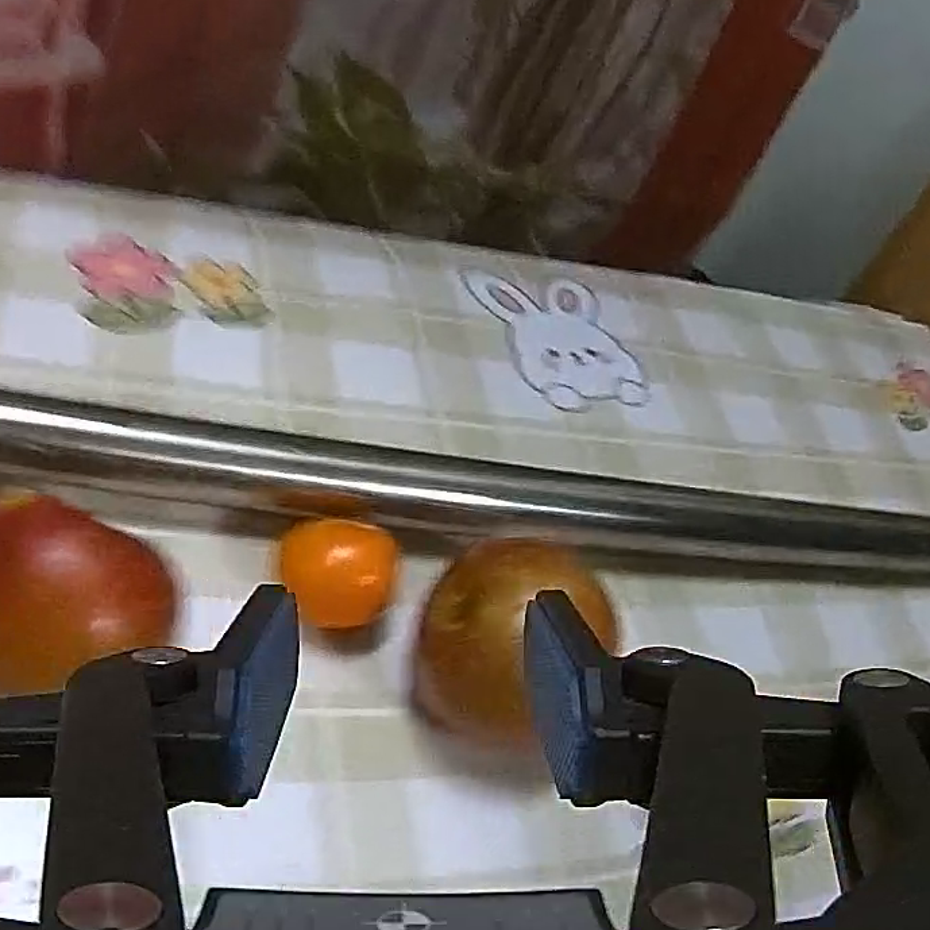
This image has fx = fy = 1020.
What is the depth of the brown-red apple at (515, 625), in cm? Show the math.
True size ≈ 6.5 cm
Edges: (436, 725), (575, 552)
Size in the image = sqrt((575 - 436)^2 + (725 - 552)^2) = 222 px
Distance from the camera = focal length * true size / size in the image = 1020 * 6.5 / 222 = 29.9 cm
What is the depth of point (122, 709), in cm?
9.0
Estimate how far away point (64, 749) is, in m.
0.081
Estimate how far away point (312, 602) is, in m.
0.294
